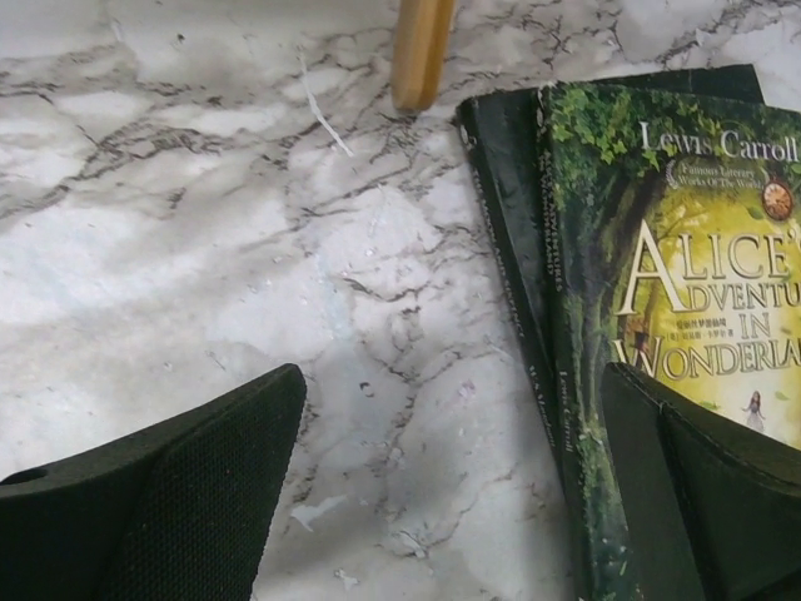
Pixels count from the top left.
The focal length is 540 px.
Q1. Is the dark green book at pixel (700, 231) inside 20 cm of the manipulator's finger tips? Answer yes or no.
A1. yes

